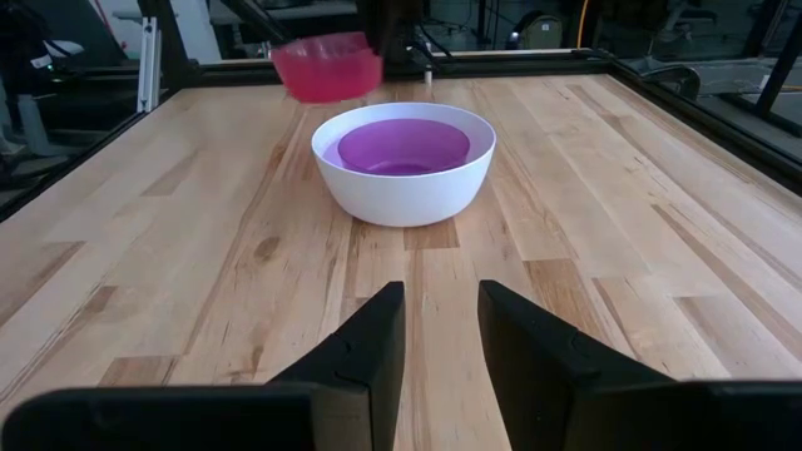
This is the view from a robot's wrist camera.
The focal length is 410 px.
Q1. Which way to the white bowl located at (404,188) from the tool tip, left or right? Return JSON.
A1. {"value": "left"}

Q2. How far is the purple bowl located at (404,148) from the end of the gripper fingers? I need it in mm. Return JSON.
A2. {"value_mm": 330}

